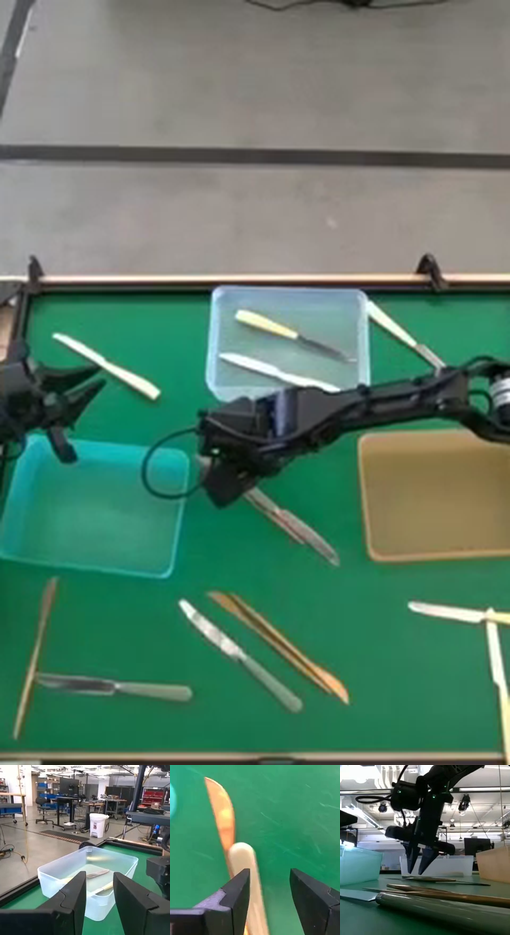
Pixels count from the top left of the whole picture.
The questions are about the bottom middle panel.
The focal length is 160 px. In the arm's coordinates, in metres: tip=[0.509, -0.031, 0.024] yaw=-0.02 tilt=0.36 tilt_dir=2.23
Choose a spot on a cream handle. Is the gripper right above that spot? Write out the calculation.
Cream handle: pixel (232, 856)
Going straight down, the gripper lands at: (276, 873)
Error right in the picture ≈ -0.033 m
Error up in the picture ≈ 0.013 m
Picture right, in the arm's axes = (cos(yaw), sin(yaw)) = (cos(-0.02), sin(-0.02)) = (1.000, -0.020)
Picture up, in the arm's axes = (-sin(yaw), cos(yaw)) = (0.020, 1.000)
Move = error right · picture right + error up · picture up = -0.033 · (1.000, -0.020) + 0.013 · (0.020, 1.000) = (-0.033, 0.014) m
Goal = tip + move = (0.509, -0.031) + (-0.033, 0.014) = (0.476, -0.017) m
Distance to move = √((-0.033)² + 0.014²) = 0.036 m
Lined up (within 0.02 m)? 0.036 ≥ 0.02, so no
